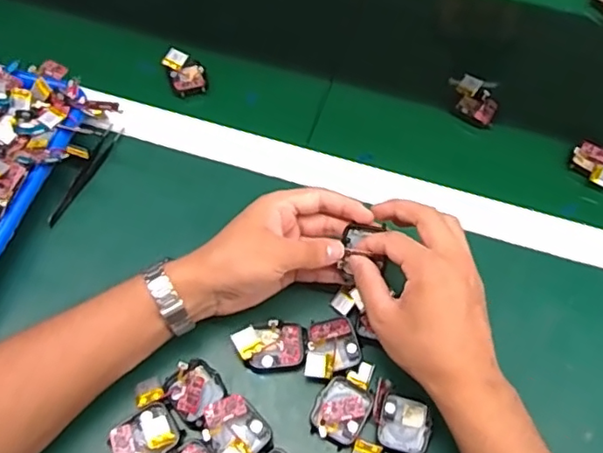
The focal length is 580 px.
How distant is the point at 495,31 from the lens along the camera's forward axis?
3.690 ft

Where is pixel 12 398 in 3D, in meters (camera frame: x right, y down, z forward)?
(-0.184, 0.109, 0.367)

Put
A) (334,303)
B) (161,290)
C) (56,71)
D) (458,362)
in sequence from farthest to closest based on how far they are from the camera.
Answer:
(56,71) > (334,303) > (161,290) > (458,362)

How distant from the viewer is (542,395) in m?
0.443

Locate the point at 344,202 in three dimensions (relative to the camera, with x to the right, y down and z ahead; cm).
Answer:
(3.3, -1.8, 43.7)

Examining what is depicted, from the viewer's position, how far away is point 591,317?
0.474 m

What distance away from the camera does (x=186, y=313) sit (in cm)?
41.3

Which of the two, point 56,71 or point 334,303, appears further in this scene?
point 56,71

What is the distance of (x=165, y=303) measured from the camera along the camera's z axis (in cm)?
40.5

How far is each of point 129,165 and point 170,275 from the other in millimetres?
176

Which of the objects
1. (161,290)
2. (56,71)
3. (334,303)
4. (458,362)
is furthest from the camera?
(56,71)

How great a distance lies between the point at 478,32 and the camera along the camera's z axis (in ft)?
3.754

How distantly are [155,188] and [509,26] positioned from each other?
2.805ft

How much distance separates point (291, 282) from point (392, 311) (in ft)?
0.330

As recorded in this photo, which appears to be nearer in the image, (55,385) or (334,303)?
(55,385)

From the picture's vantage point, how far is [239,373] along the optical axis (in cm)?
44.2

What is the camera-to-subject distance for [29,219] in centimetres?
48.5

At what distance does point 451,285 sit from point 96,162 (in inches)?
13.34

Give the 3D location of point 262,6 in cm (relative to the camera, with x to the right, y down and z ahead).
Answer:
(-9.9, -56.2, 147.0)

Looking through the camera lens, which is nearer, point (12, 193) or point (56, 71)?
point (12, 193)

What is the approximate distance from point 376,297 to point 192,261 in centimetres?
13.3

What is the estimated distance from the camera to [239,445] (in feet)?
1.309

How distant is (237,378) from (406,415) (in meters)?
0.130
